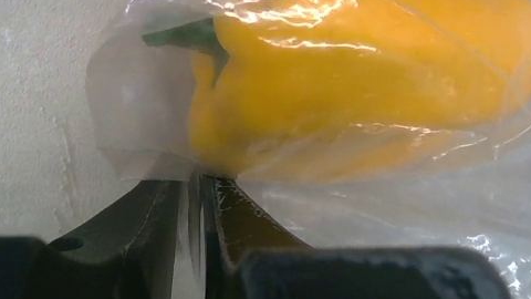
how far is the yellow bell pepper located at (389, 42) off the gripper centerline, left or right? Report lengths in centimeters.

Should be 6.1 cm to the right.

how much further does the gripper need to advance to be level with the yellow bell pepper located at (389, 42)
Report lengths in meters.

Roughly 0.015 m.

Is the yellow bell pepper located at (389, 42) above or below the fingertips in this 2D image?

In the 2D image, the yellow bell pepper located at (389, 42) is above the fingertips.

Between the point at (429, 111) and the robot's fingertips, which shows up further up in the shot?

In the shot, the point at (429, 111) appears further up.

